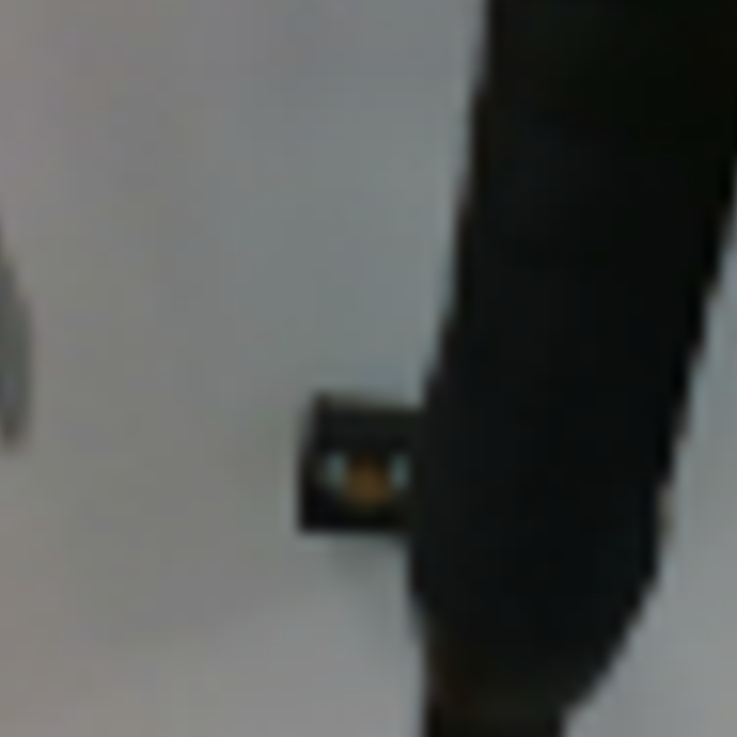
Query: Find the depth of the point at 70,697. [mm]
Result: Approximately 292 millimetres.
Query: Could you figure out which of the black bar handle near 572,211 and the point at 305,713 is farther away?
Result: The point at 305,713.
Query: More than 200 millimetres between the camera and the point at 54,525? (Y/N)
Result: Y.
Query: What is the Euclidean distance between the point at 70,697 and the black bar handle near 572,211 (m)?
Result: Approximately 0.167 metres.
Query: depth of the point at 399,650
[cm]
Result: Approximately 28.4 centimetres.
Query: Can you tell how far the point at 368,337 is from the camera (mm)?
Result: Approximately 252 millimetres.
